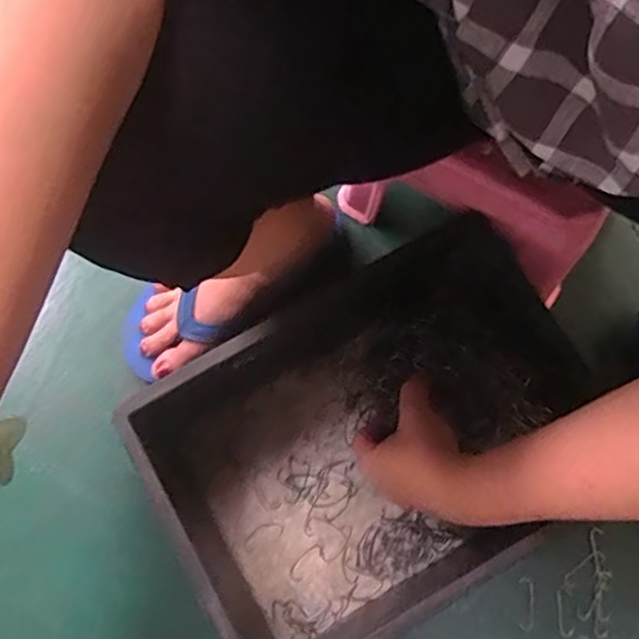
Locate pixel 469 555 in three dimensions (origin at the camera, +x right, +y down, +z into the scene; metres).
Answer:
(0.131, 0.206, 0.547)

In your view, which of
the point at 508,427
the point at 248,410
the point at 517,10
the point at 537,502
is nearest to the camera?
the point at 517,10

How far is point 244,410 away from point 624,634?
386 mm

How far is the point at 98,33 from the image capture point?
0.172m

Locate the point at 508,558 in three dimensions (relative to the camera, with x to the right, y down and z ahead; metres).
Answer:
(0.136, 0.172, 0.449)

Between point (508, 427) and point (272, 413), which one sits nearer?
point (508, 427)

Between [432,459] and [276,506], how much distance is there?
0.209 metres

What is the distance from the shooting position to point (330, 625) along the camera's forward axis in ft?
1.763

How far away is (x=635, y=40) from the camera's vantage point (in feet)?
0.643

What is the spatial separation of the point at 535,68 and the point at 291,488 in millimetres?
424

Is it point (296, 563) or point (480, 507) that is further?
point (296, 563)

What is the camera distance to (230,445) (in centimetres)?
58.6

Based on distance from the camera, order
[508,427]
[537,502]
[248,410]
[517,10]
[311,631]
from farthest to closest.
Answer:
[248,410] → [311,631] → [508,427] → [537,502] → [517,10]

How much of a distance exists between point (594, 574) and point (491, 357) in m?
0.225

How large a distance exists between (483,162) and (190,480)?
1.207ft

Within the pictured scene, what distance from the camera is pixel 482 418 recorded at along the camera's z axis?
48.3cm

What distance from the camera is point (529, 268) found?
54.6 centimetres

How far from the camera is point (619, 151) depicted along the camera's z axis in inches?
9.64

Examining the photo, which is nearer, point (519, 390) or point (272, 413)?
point (519, 390)

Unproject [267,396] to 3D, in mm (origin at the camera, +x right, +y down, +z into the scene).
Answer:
(-49, 73, 602)

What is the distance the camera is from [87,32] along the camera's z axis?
6.61 inches

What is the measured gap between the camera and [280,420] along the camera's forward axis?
1.955 ft

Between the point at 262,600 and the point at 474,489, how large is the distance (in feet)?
0.843
